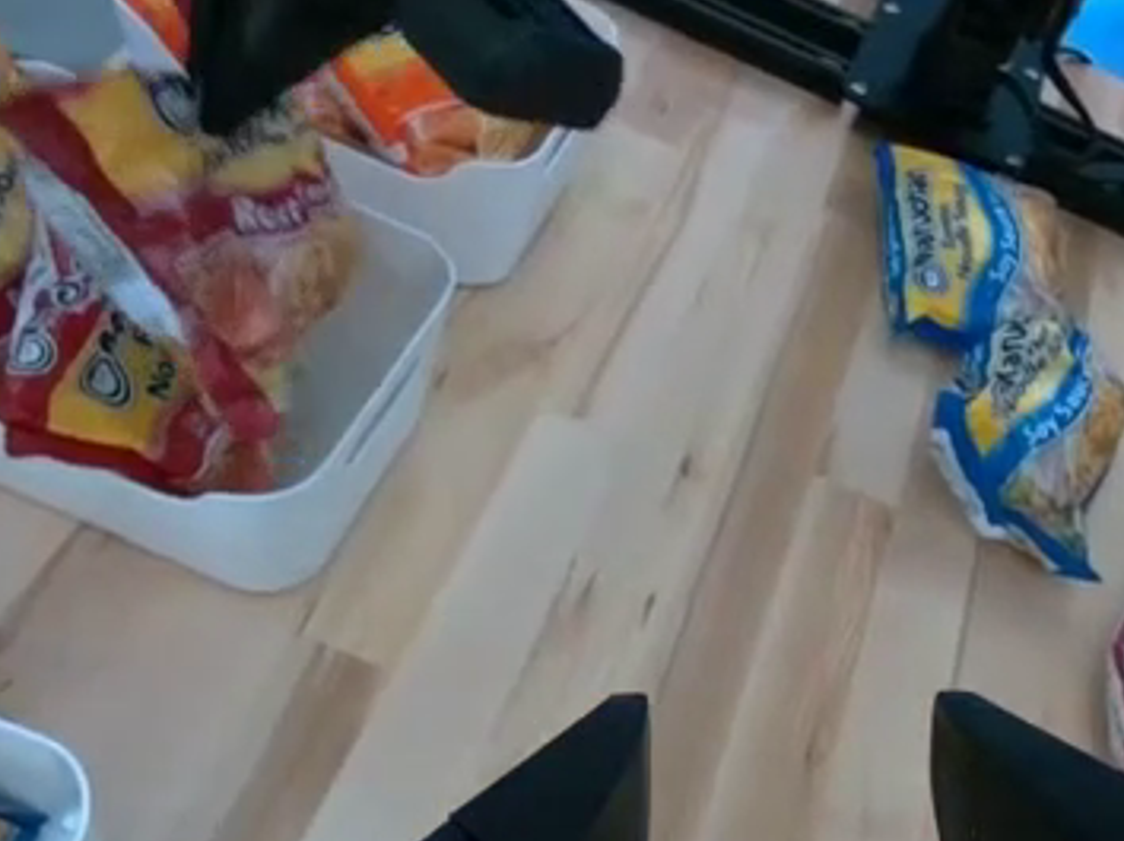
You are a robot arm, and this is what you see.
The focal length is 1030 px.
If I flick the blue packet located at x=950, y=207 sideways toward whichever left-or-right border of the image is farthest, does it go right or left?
Left.
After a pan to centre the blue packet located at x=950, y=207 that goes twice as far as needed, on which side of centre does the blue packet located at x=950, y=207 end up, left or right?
Left.
